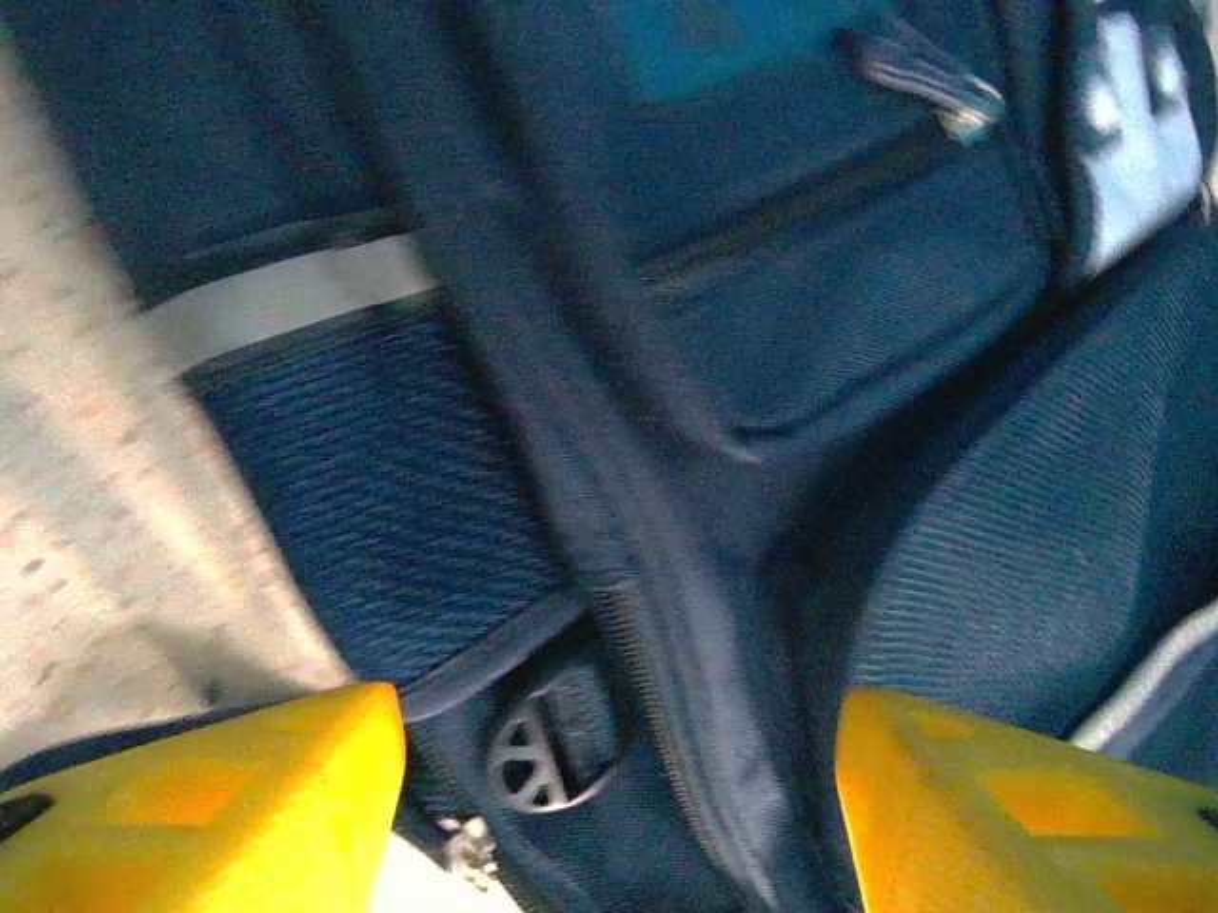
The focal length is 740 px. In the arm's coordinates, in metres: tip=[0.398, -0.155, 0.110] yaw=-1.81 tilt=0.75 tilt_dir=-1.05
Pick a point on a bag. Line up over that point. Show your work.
Bag: at (785, 385)
Where the gripper would land: (472, 651)
Error right in the picture ≈ 0.055 m
Error up in the picture ≈ 0.049 m
Picture right, in the arm's axes = (cos(yaw), sin(yaw)) = (cos(-1.81), sin(-1.81)) = (-0.237, -0.972)
Picture up, in the arm's axes = (-sin(yaw), cos(yaw)) = (0.972, -0.237)
Move = error right · picture right + error up · picture up = 0.055 · (-0.237, -0.972) + 0.049 · (0.972, -0.237) = (0.035, -0.065) m
Target = tip + move = (0.398, -0.155) + (0.035, -0.065) = (0.433, -0.220) m
Length of the move = √(0.035² + (-0.065)²) = 0.074 m
Lined up to begin with (within 0.02 m)? 0.074 ≥ 0.02, so no
